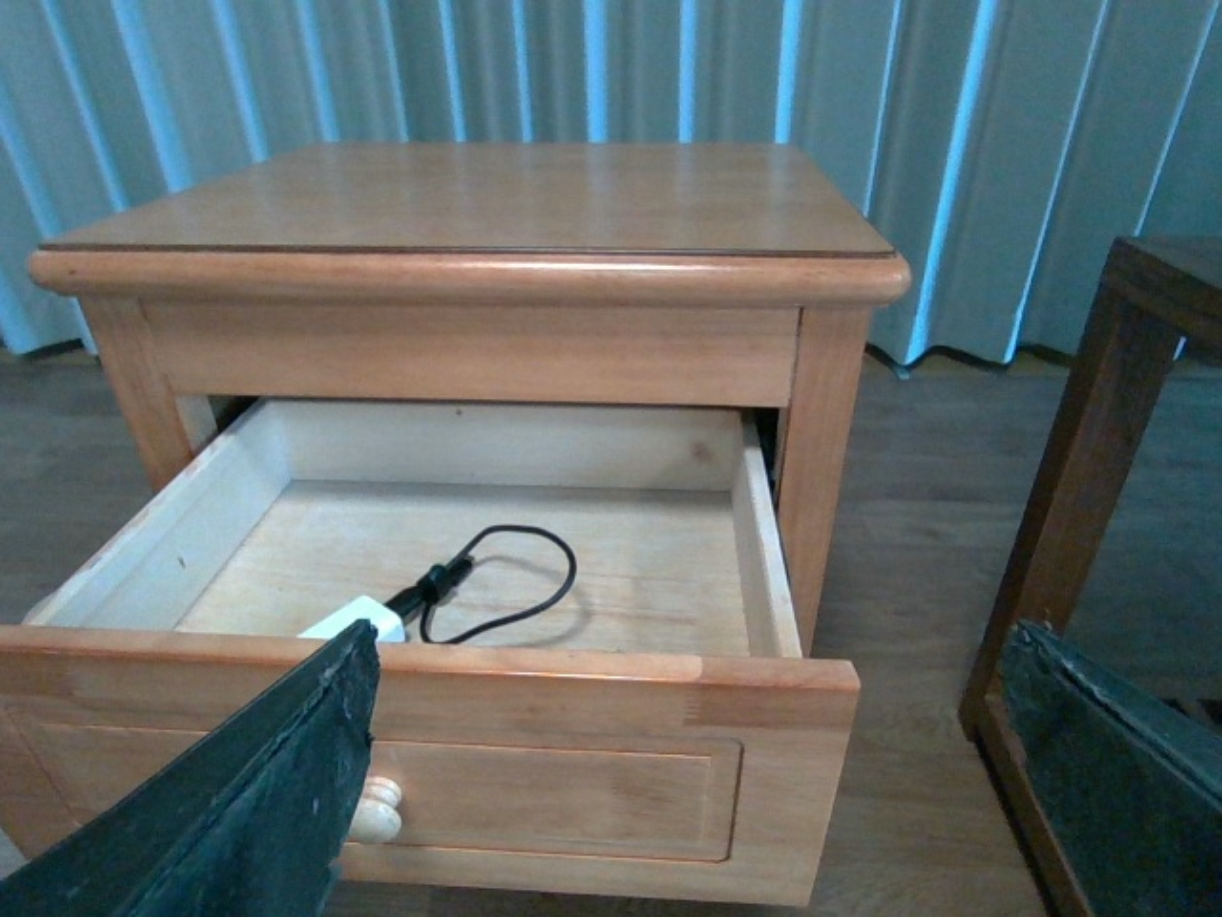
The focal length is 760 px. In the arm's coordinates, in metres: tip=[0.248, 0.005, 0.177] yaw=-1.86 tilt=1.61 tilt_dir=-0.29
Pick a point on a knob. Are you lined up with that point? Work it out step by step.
Knob: pixel (384, 812)
Spot straight below the gripper: below the picture
Error right in the picture ≈ -0.102 m
Error up in the picture ≈ 0.120 m
Picture right, in the arm's axes = (cos(yaw), sin(yaw)) = (cos(-1.86), sin(-1.86)) = (-0.285, -0.958)
Picture up, in the arm's axes = (-sin(yaw), cos(yaw)) = (0.958, -0.285)
Move = error right · picture right + error up · picture up = -0.102 · (-0.285, -0.958) + 0.120 · (0.958, -0.285) = (0.144, 0.064) m
Target = tip + move = (0.248, 0.005) + (0.144, 0.064) = (0.392, 0.069) m
Length of the move = √(0.144² + 0.064²) = 0.158 m
Lined up (within 0.02 m)? 0.158 ≥ 0.02, so no
